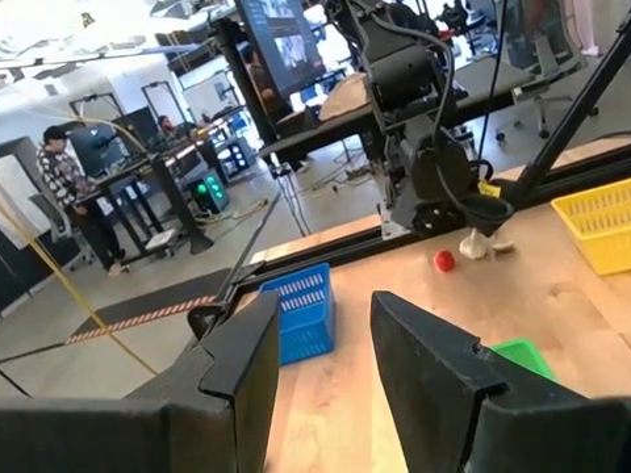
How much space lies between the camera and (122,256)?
449.3cm

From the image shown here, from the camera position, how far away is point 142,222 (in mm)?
4391

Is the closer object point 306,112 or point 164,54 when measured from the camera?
point 306,112

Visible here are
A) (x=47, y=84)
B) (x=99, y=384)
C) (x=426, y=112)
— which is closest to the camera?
(x=426, y=112)

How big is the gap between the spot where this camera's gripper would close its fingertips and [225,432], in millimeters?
57

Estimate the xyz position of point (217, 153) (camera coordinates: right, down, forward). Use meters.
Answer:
(-1.122, -0.951, 4.814)

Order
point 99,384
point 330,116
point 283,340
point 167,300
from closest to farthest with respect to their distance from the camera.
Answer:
point 283,340, point 330,116, point 99,384, point 167,300

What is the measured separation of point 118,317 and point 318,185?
7.163 ft

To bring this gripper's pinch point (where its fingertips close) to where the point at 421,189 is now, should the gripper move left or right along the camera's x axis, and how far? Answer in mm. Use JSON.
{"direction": "right", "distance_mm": 105}

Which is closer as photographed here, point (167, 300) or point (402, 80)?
point (402, 80)

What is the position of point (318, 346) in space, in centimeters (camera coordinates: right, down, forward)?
(0.3, 13.7, 53.1)

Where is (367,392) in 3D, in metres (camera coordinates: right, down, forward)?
(0.054, 0.165, 0.453)

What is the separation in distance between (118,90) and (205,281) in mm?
2716

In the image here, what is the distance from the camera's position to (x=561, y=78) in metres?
3.48

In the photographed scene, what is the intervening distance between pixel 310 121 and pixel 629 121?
234.9 centimetres

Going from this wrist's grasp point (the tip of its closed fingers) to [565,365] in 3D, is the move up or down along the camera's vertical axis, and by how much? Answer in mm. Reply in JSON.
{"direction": "down", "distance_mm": 96}

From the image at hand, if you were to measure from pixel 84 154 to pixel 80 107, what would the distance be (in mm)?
891

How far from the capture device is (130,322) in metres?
3.19

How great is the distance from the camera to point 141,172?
404.8 cm

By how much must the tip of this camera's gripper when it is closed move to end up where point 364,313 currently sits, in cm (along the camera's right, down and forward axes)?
(6.3, 8.5, 47.6)

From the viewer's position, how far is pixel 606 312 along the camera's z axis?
1.401ft

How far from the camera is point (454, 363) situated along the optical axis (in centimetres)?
6.9

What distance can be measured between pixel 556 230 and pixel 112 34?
5.03 m

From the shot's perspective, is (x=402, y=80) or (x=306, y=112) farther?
(x=306, y=112)

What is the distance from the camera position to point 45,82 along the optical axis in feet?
14.32

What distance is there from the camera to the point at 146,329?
297.9cm

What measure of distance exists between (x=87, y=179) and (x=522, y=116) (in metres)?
4.02
